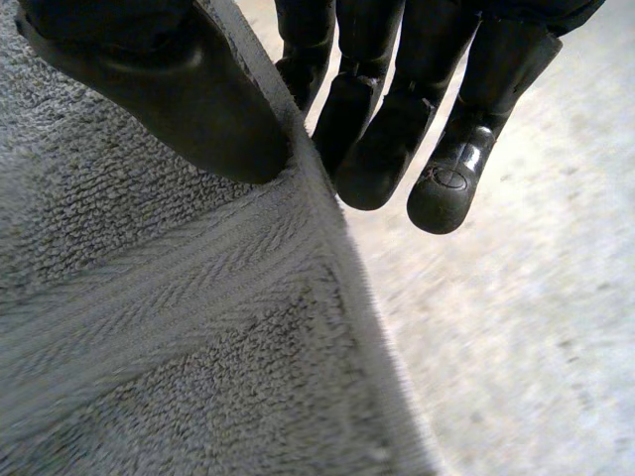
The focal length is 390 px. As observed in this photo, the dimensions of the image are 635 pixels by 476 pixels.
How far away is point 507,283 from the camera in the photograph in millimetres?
623

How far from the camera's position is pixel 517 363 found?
1.893ft

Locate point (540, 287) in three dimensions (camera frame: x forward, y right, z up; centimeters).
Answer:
(61.9, 36.1, -8.4)

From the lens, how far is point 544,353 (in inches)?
22.87

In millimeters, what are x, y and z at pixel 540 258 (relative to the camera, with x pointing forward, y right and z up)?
(637, 371, -39)

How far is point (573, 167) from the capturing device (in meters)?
0.70

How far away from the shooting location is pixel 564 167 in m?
0.70

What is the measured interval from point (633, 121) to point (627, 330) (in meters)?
0.40

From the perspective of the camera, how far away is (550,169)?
69.6cm

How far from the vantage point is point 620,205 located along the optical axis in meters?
0.66

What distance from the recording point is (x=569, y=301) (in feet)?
2.00

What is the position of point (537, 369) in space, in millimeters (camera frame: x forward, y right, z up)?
(573, 330, -199)

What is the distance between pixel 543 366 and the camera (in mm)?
574
